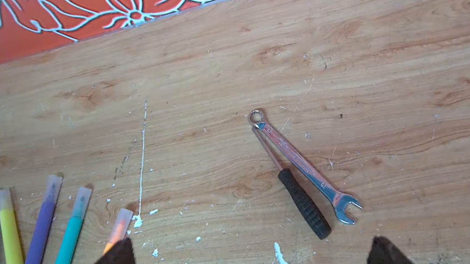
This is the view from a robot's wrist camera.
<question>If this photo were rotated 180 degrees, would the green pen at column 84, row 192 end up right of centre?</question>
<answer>yes</answer>
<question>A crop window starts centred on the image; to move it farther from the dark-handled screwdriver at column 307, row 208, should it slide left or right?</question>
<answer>left</answer>
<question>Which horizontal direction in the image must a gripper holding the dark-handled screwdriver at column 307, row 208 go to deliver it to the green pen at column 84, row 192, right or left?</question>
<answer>left</answer>
